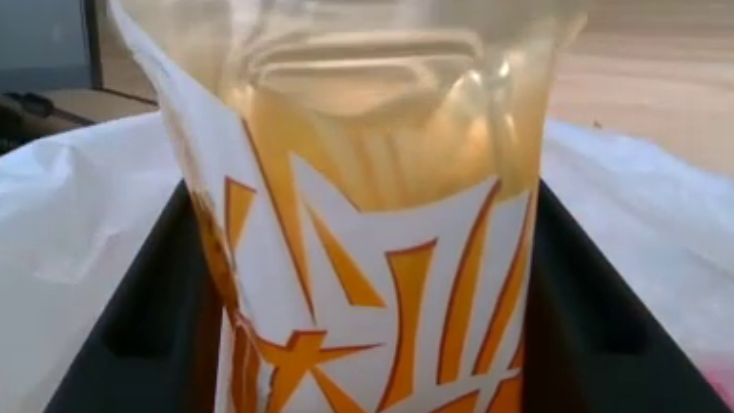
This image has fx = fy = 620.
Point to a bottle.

(362, 248)

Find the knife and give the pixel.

knife not found

